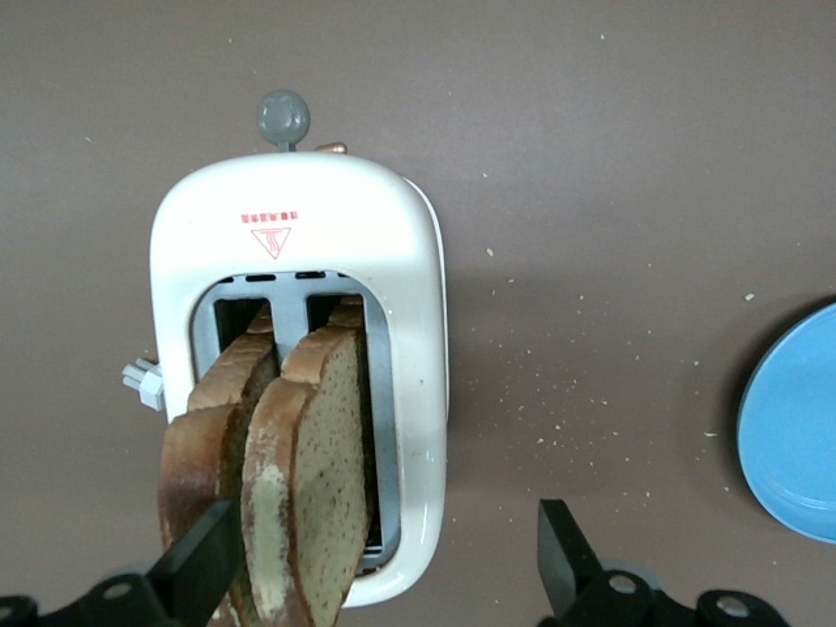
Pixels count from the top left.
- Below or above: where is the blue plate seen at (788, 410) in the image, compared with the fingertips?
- The blue plate seen at (788, 410) appears above the fingertips in the image.
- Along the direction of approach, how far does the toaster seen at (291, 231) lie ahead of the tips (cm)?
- 6 centimeters from the fingertips.
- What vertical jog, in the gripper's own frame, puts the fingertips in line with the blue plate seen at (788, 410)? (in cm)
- It's 3 centimeters down in the gripper's frame.
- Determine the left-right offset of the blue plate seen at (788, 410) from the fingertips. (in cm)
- 29 centimeters to the right or so.
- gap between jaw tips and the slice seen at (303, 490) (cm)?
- About 3 centimeters.
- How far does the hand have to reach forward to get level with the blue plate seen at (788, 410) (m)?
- 0.22 meters forward.
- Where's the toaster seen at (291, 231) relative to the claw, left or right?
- Hmm, left.
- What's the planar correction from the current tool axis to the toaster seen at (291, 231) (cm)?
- Shift 4 centimeters to the left and 9 centimeters up.
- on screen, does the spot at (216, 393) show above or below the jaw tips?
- The spot at (216, 393) appears above the jaw tips in the picture.
